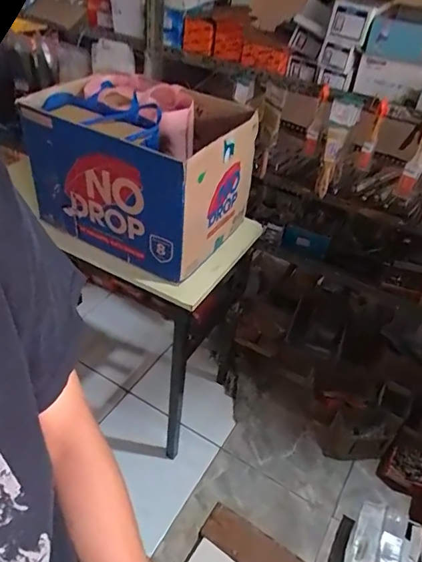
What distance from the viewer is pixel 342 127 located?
3.882ft

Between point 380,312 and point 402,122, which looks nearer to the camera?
point 402,122

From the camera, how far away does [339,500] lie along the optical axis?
1419 millimetres

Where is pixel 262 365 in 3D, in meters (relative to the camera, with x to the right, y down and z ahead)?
(0.201, 0.333, 1.761)

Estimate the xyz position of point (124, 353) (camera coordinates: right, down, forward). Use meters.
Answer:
(-0.355, 0.297, 1.832)

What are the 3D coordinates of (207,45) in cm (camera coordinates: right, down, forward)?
(-0.9, -72.6, 137.4)

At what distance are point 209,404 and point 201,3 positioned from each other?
1.380 metres

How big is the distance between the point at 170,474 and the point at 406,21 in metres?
1.465

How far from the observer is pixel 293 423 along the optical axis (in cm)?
160.0

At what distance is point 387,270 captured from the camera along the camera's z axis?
154.0 cm

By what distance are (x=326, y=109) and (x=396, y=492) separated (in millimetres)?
1221

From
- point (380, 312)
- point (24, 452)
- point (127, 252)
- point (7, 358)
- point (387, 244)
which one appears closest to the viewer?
point (7, 358)

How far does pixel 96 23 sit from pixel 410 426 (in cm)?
175.0

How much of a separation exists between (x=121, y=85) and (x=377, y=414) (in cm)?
131.6

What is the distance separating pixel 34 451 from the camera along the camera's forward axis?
0.973 feet

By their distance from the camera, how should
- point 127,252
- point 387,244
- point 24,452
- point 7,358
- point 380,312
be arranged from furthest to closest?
point 380,312
point 387,244
point 127,252
point 24,452
point 7,358

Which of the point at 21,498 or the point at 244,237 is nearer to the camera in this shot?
the point at 21,498

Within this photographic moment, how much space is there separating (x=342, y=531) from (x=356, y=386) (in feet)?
1.530

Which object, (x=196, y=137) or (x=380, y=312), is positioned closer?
(x=196, y=137)

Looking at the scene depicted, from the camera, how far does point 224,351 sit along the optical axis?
1.818 m

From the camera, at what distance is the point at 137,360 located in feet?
6.019

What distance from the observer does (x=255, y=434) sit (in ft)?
5.261

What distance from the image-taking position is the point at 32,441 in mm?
294
